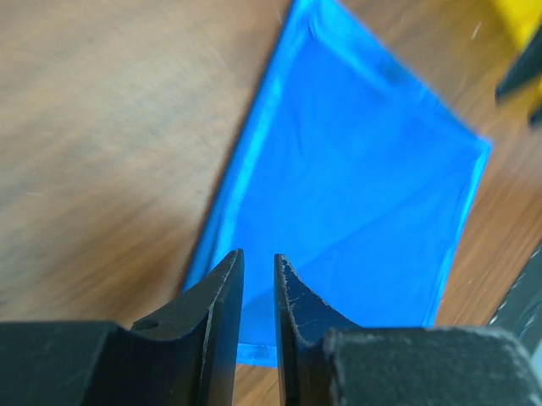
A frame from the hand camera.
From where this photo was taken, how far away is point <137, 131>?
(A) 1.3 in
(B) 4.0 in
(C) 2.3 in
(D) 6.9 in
(D) 6.9 in
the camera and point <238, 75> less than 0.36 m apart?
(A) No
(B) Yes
(B) Yes
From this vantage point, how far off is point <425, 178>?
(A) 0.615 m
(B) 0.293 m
(B) 0.293 m
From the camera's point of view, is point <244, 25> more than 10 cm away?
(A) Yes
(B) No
(A) Yes
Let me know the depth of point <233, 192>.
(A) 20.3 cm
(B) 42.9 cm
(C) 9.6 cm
(A) 20.3 cm
